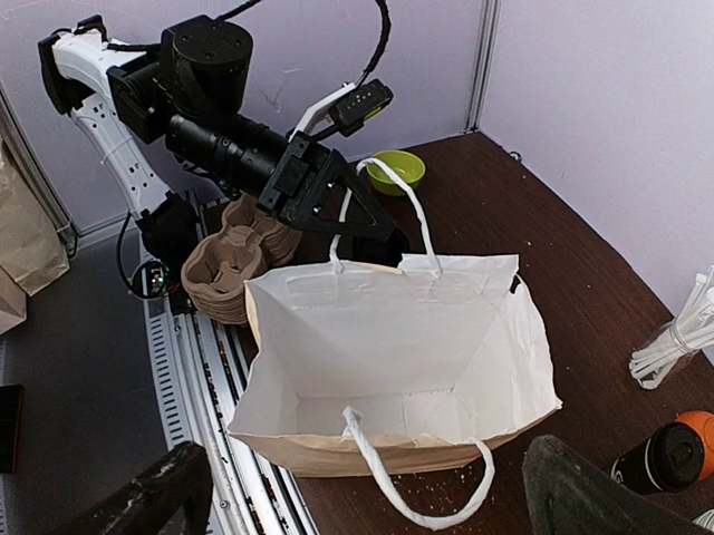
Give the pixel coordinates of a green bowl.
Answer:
[398,167]

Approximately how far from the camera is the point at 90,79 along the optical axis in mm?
303

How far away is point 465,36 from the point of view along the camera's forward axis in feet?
2.475

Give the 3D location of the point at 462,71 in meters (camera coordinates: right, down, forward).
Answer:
(0.245, -0.473, 0.827)

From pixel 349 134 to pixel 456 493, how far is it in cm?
41.6

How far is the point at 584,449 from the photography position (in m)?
0.415

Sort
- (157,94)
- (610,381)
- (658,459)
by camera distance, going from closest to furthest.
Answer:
(157,94)
(658,459)
(610,381)

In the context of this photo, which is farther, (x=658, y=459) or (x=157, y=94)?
(x=658, y=459)

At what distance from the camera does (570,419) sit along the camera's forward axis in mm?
445

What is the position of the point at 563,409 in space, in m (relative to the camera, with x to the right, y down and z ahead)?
(0.283, 0.204, 0.455)

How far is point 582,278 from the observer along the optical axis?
60.6 centimetres

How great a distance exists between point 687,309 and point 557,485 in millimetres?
478

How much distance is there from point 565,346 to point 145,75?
635 mm

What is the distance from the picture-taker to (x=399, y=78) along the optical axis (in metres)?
0.776

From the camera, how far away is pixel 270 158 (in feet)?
0.920

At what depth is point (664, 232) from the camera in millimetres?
543

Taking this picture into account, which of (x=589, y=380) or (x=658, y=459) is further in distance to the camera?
(x=589, y=380)

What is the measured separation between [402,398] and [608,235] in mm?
554
